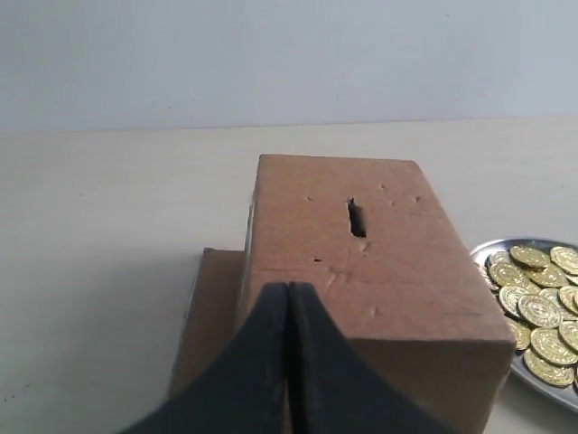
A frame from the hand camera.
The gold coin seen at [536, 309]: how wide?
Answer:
3.7 centimetres.
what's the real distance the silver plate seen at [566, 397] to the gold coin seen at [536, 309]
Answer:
8.0 centimetres.
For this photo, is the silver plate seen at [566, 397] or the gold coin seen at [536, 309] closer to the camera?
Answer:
The silver plate.
